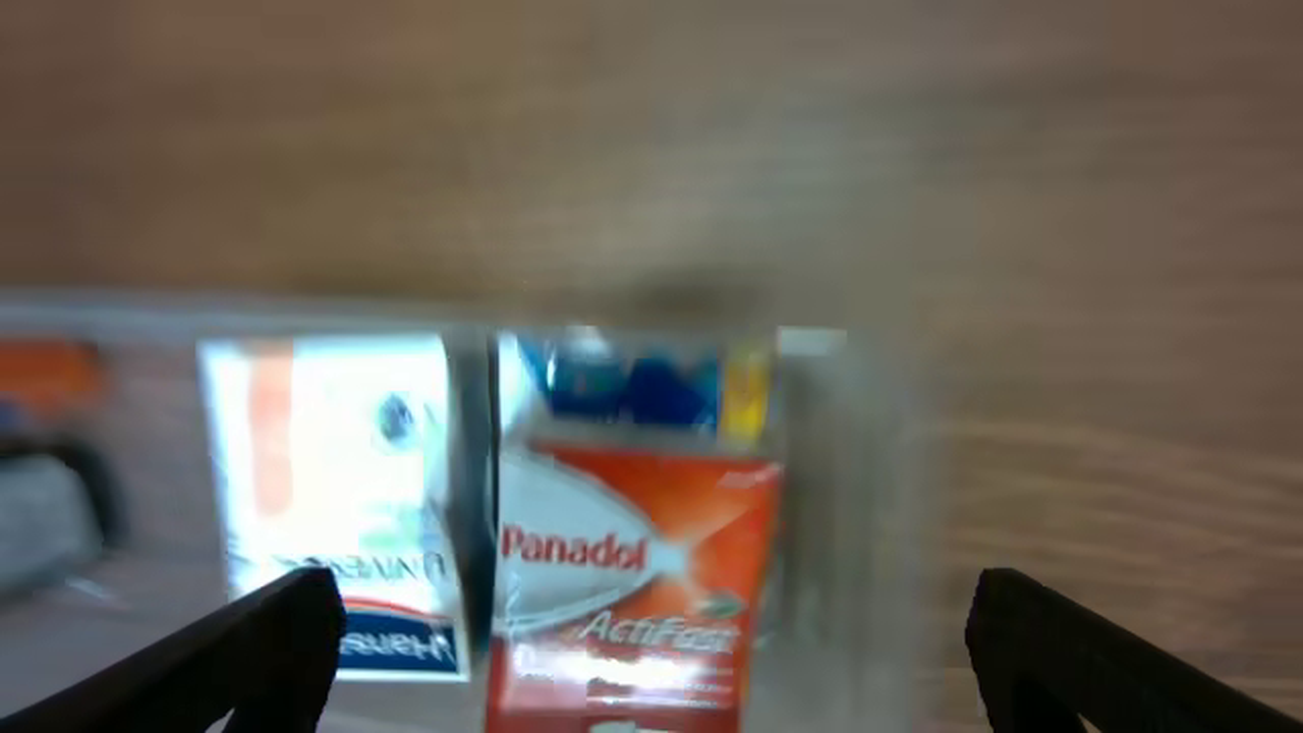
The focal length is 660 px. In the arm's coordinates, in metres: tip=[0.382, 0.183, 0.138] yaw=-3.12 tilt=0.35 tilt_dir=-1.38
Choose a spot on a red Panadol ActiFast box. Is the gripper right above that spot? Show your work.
Red Panadol ActiFast box: pixel (642, 538)
Where the gripper would land: (665, 476)
Offset right in the image ~ -0.005 m
Offset up in the image ~ -0.016 m
Image right, in the arm's axes = (cos(yaw), sin(yaw)) = (cos(-3.12), sin(-3.12)) = (-1.000, -0.022)
Image up, in the arm's axes = (-sin(yaw), cos(yaw)) = (0.022, -1.000)
Move = offset right * image right + offset up * image up = -0.005 * (-1.000, -0.022) + (-0.016) * (0.022, -1.000) = (0.005, 0.016) m
Goal = tip + move = (0.382, 0.183) + (0.005, 0.016) = (0.387, 0.199) m
Length of the move = sqrt(0.005**2 + 0.016**2) = 0.017 m
Lined up (within 0.02 m)? 0.017 < 0.02, so yes
